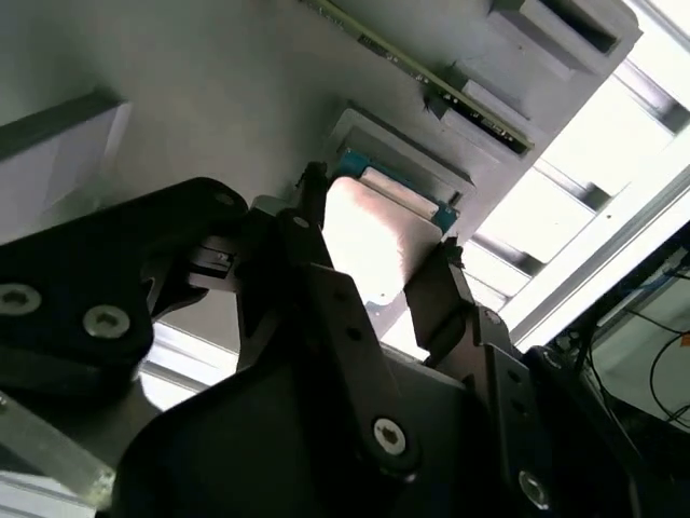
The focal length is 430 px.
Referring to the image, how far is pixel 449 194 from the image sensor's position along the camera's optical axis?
161 mm

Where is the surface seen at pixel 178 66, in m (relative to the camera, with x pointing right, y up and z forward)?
(-0.058, 0.067, 0.149)

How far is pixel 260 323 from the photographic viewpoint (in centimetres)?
9.8

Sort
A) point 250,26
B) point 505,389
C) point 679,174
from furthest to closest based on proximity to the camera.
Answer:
point 679,174 > point 250,26 > point 505,389

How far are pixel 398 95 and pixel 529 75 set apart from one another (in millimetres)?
46

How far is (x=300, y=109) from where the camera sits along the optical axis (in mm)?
157

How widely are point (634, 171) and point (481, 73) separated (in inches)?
3.19

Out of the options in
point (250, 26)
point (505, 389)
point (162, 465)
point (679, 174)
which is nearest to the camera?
point (162, 465)

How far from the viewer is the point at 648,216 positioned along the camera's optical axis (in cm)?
18.5

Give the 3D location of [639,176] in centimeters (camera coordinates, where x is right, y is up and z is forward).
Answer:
(12.3, 3.3, 17.5)

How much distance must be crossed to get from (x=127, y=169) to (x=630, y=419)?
169.3cm

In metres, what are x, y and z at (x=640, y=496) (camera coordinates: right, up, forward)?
(0.053, -0.043, 0.075)

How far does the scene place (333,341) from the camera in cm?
7.4

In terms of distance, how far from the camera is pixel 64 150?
0.129 m

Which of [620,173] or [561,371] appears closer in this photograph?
[561,371]

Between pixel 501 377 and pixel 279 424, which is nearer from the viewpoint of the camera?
pixel 279 424

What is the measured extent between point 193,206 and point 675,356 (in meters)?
1.471

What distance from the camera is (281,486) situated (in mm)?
58

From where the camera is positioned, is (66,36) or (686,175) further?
(686,175)

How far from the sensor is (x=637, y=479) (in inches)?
3.10

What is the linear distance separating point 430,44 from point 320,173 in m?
0.059

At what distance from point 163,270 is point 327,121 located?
0.092 m

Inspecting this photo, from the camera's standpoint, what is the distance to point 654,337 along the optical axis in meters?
1.139
